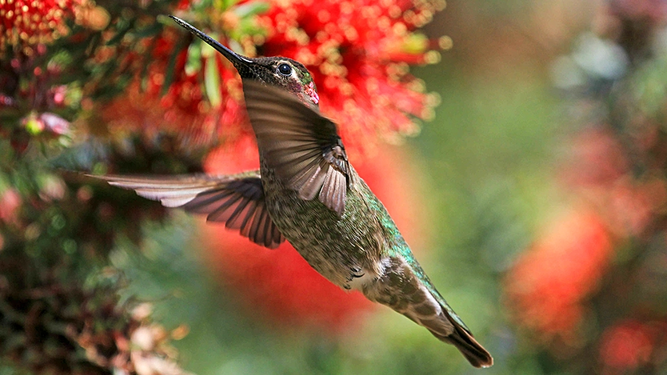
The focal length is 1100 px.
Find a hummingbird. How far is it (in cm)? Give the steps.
Pixel: (311, 199)
Edges: (169, 16), (486, 366)
Size in the image = sqrt((486 - 169)^2 + (366 - 16)^2) = 472 px
Physical size ≈ 9.1 cm
Depth = focal length * physical size / size in the image = 1100 * 9.1 / 472 = 21.2 cm
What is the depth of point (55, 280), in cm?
22.5
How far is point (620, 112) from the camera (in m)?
0.301
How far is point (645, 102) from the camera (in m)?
0.290
